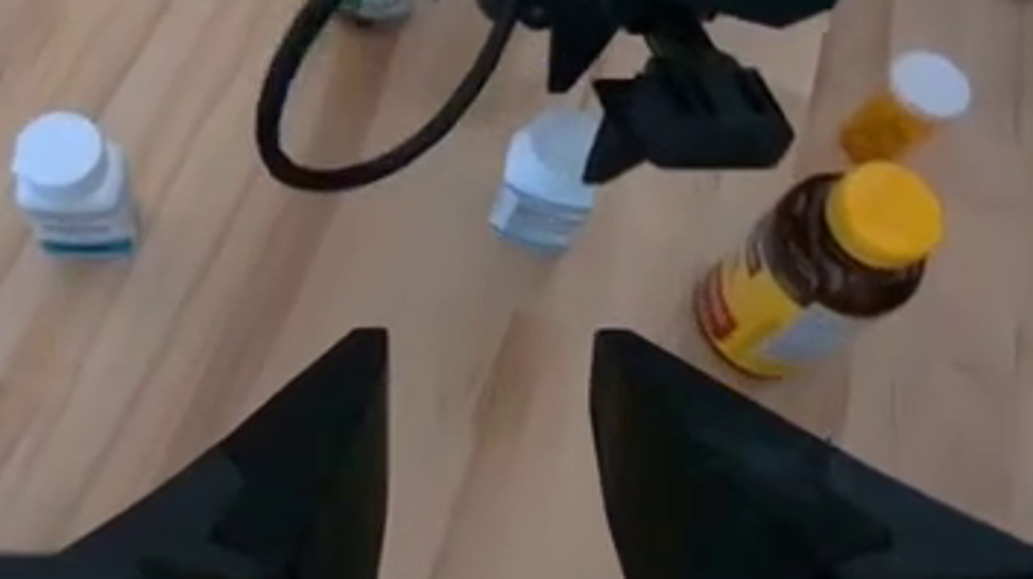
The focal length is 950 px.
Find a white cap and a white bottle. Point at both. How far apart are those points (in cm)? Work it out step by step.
White cap: pixel (926, 77), depth ≈ 53.3 cm
White bottle: pixel (68, 162), depth ≈ 43.0 cm
Gap in the image plane ≈ 45.0 cm
Depth gap = 53.3 − 43.0 = 10.3 cm
Straight-line distance = √(gap in the image plane² + depth gap²) = √(45.0² + 10.3²) = 46.2 cm
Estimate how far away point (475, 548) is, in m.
0.452
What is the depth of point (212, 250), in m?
0.507
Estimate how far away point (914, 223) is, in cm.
40.3
